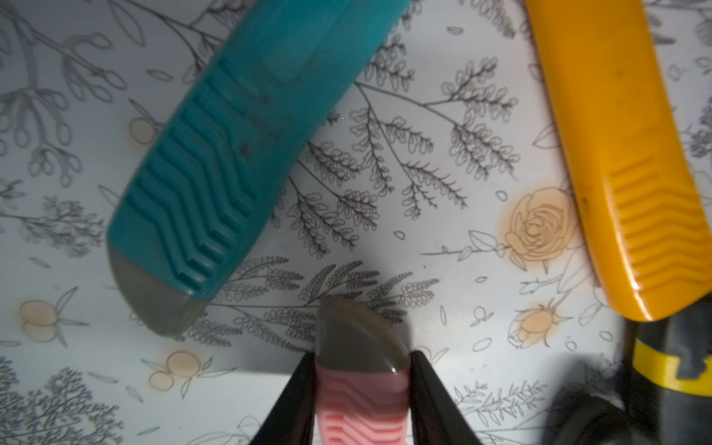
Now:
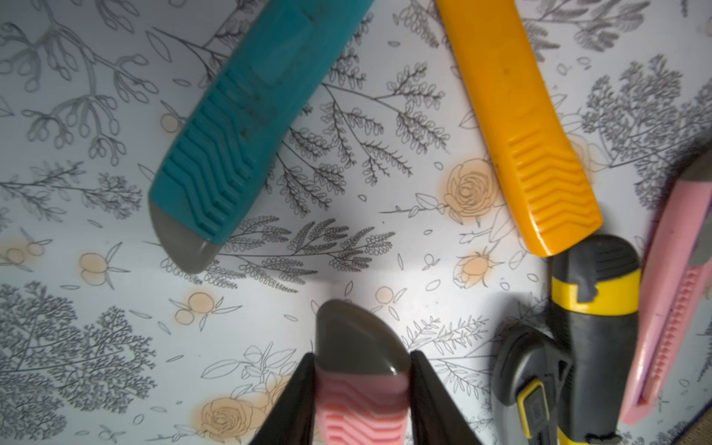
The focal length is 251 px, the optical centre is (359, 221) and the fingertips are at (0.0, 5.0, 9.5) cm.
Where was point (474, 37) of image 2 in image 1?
[576, 22]
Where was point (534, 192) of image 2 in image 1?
[638, 238]
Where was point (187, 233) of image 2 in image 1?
[161, 287]
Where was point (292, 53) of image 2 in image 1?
[319, 36]
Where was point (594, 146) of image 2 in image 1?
[702, 174]
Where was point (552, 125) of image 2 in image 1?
[672, 150]
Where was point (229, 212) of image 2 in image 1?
[220, 258]
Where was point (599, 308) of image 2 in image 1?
[704, 388]
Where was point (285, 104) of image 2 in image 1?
[305, 109]
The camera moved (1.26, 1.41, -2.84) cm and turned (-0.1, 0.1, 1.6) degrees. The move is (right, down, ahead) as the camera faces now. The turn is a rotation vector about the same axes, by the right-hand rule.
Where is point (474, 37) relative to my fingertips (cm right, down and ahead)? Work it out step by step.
In image 1: (576, 22)
Lens distortion: small
Without the rotation = (576, 22) rotated by (0.1, -0.1, -1.6) degrees = (570, 16)
Disparity in x = 570 − 474 = 96 px
Pixels from centre = 570 − 359 = 211 px
Depth = (focal length × move right − pixels from centre × move ahead) / disparity = (251 × 1.26 − 211 × (-2.84)) / 96 = (316.26 − (-599.24)) / 96 = 915.5 / 96 = 9.5 cm
Right of the camera ≈ 4.4 cm
Down from the camera ≈ -6.6 cm
Offset = (right, down, depth) − fingertips = (4.4, -6.6, 9.5) − (0.0, 5.0, 9.5) = (4.4, -11.6, 0.0) cm
Between the fingers? no
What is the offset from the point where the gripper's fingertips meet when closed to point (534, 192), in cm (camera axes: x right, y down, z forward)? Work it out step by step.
In image 1: (638, 238)
Lens distortion: small
Without the rotation = (638, 238) rotated by (0.1, -0.1, -1.6) degrees = (637, 230)
Disparity in x = 637 − 534 = 103 px
Pixels from centre = 637 − 359 = 278 px
Depth = (focal length × move right − pixels from centre × move ahead) / disparity = (251 × 1.26 − 278 × (-2.84)) / 103 = (316.26 − (-789.52)) / 103 = 1105.78 / 103 = 10.7 cm
Right of the camera = (x − centre x) × depth / focal length = (534 − 359) × 10.7 / 251 = 7.5 cm
Down from the camera = (y − centre y) × depth / focal length = (192 − 221) × 10.7 / 251 = -1.2 cm
Offset = (right, down, depth) − fingertips = (7.5, -1.2, 10.7) − (0.0, 5.0, 9.5) = (7.5, -6.2, 1.2) cm
Between the fingers? no
